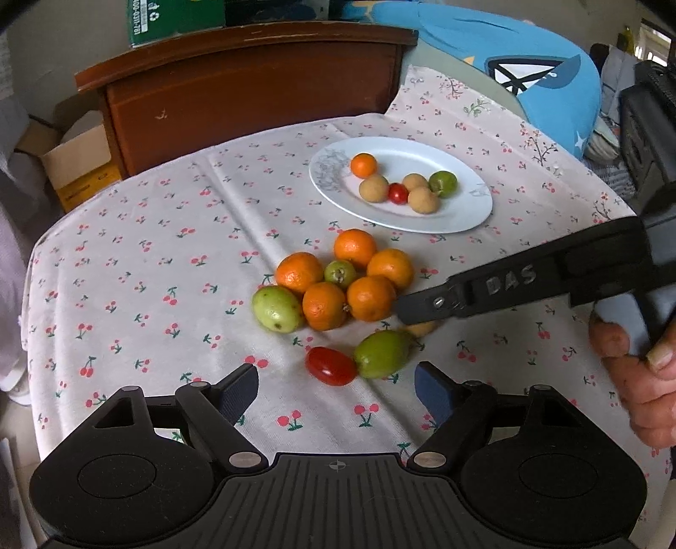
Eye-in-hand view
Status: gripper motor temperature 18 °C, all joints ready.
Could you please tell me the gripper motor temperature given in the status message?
The gripper motor temperature is 18 °C.
Along the viewing direction, how far away is the brown wooden cabinet seen at <254, 85>? Roughly is fine. Write numbers in words.
Thirty-four centimetres
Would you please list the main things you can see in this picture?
I can see orange, green and red fruits, some round tan items, a white plate, a patterned tablecloth, a wooden piece of furniture, cardboard boxes, a blue cushion-like item, a hand and black gripper parts.
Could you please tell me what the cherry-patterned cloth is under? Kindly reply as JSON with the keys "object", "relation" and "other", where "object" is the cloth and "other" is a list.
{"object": "cherry-patterned cloth", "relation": "under", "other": ["plate", "loose fruits"]}
At what distance from the camera does the red tomato seen at <331, 365> appear? Roughly is fine. Write numbers in words.
Eighteen centimetres
Find the true width of the red tomato seen at <331, 365>. Roughly is fine. Write numbers in words.
Two centimetres
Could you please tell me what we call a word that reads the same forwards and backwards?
A palindrome.
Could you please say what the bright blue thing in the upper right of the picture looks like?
It looks like a soft blue cushion or padded item with a cartoon face printed on it.
